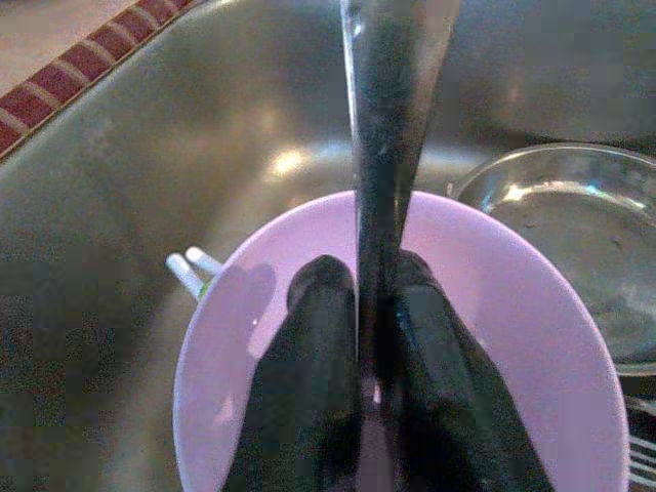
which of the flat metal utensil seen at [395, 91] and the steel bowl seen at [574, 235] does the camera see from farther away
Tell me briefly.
That's the steel bowl.
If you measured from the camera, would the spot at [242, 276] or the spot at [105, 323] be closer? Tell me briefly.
I'd say the spot at [242, 276].
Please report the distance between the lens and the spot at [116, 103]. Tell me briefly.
Roughly 22 cm from the viewpoint.
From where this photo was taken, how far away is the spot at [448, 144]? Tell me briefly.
Somewhere near 29 cm.
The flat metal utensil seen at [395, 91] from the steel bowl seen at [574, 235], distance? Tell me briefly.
Around 25 cm.
